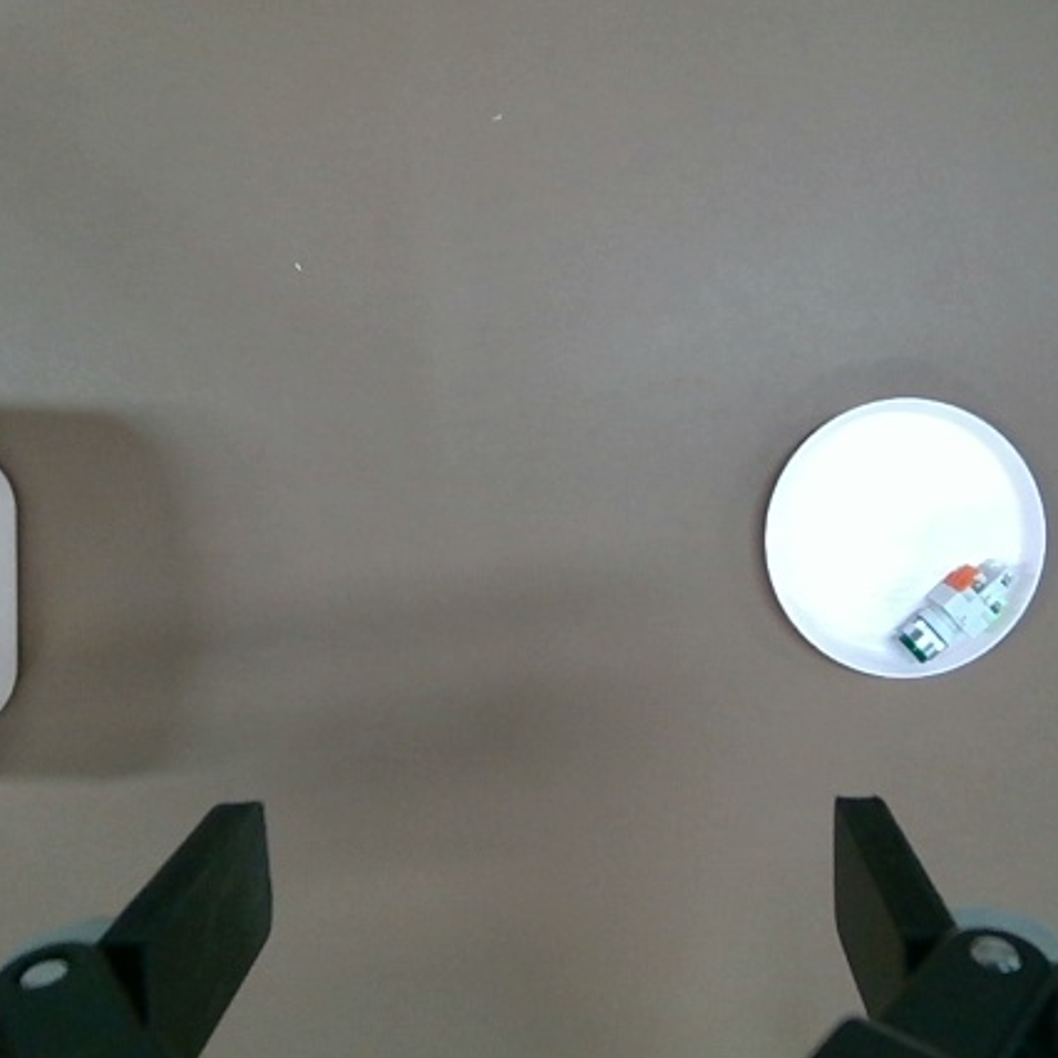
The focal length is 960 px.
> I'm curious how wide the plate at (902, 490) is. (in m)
I'd estimate 0.183m.
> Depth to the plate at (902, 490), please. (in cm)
The camera is 63.9cm from the plate at (902, 490).
